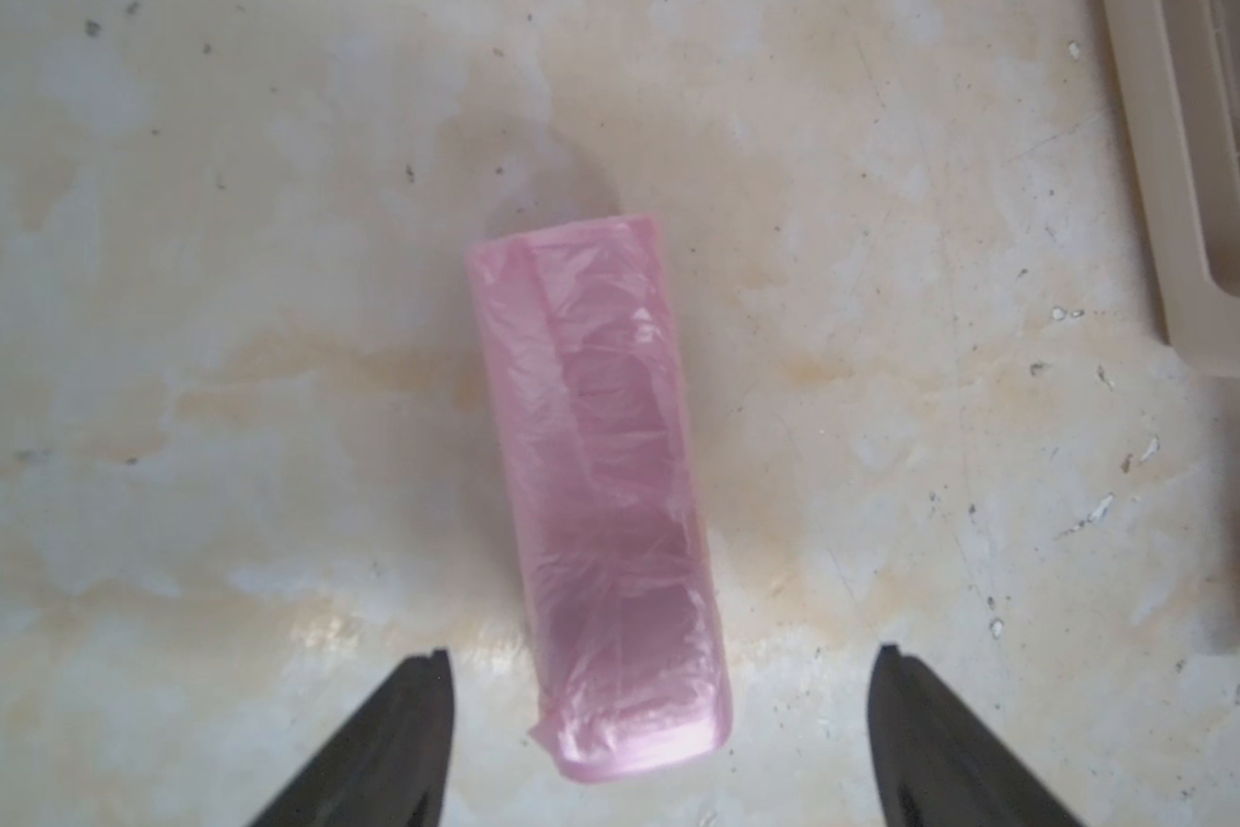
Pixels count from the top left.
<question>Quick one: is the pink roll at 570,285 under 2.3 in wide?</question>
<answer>yes</answer>
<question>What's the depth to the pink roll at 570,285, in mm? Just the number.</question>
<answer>105</answer>
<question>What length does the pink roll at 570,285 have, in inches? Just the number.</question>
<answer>3.6</answer>
